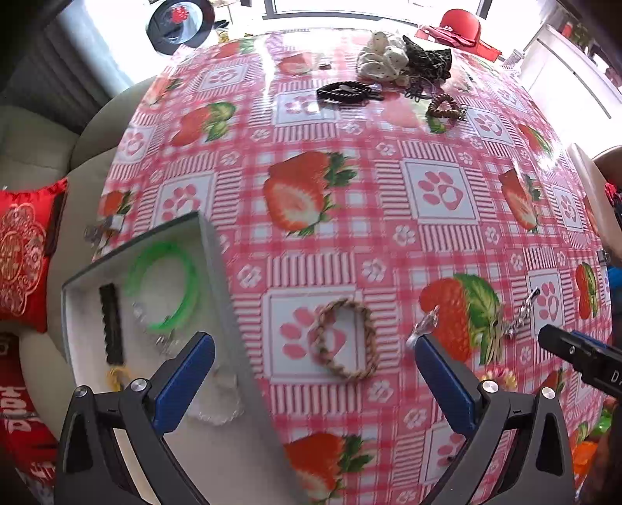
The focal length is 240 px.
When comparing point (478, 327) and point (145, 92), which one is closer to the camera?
point (478, 327)

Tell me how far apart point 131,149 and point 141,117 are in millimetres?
65

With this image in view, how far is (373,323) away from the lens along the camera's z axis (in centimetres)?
17.3

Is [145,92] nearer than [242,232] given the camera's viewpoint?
No

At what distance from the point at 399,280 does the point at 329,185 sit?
4.00 inches

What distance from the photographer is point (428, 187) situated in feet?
0.660

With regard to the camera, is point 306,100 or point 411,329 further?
point 306,100

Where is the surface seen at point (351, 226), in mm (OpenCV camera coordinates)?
(31, -32, 193)

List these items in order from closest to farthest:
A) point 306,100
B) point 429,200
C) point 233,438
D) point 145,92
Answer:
point 233,438 → point 429,200 → point 306,100 → point 145,92

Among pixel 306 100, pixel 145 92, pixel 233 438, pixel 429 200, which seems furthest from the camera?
pixel 145 92

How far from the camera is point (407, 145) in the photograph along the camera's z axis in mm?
215

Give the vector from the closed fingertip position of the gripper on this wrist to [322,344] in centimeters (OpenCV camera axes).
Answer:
(0.7, 2.3, 4.0)

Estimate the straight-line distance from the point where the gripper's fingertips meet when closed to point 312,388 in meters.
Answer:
0.066

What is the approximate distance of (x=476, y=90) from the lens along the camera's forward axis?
250 mm

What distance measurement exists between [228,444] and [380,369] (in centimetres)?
13.8

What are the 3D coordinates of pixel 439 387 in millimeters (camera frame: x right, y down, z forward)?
(52, 50, 80)

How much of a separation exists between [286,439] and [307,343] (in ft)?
0.275

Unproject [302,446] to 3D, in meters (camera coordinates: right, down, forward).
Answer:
(-0.009, 0.144, 0.151)

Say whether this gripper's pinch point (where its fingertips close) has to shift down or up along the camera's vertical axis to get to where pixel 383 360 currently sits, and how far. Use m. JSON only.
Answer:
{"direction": "down", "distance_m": 0.037}

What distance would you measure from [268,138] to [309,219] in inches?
4.22

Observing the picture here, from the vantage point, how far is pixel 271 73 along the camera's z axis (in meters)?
0.263

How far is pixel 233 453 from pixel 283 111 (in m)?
0.346

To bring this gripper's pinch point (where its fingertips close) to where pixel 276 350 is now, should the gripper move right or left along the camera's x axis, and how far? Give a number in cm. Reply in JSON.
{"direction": "left", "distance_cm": 2.8}

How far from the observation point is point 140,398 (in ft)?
0.181

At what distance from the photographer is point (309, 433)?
0.504 feet

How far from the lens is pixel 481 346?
162mm

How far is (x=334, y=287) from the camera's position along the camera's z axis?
18.2 centimetres
